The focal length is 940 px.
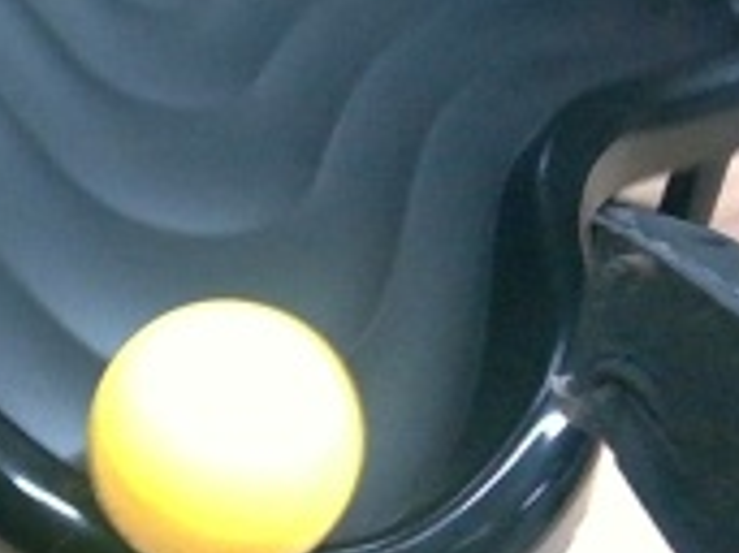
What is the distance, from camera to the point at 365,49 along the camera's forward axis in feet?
0.685

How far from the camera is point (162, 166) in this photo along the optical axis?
0.559 feet

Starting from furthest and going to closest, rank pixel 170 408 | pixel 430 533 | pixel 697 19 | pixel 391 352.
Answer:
pixel 697 19, pixel 391 352, pixel 430 533, pixel 170 408

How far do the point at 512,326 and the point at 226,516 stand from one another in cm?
8.2

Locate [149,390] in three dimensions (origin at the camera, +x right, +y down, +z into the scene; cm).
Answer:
(-2.4, 1.3, 10.1)

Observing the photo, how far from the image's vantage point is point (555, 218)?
0.614ft

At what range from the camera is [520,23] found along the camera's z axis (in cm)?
23.4

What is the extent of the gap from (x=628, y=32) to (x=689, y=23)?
0.021m

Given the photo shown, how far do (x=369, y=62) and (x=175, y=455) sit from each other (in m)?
0.129

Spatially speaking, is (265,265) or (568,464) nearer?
(568,464)

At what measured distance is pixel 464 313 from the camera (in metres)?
0.173

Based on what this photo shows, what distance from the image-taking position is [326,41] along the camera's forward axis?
0.206 m

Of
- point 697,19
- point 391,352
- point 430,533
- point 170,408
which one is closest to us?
point 170,408

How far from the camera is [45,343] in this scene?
0.448 ft

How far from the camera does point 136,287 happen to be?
0.510ft

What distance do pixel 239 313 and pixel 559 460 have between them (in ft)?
0.195

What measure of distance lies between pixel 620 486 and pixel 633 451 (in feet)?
0.620

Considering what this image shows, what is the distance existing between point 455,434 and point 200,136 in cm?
7.3

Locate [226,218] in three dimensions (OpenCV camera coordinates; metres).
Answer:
(-0.026, -0.011, 0.171)

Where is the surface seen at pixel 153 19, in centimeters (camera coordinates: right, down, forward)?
(-4.4, -5.3, 18.6)

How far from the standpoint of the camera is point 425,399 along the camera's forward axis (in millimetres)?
157

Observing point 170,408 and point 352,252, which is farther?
point 352,252

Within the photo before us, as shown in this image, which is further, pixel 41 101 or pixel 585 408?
pixel 41 101
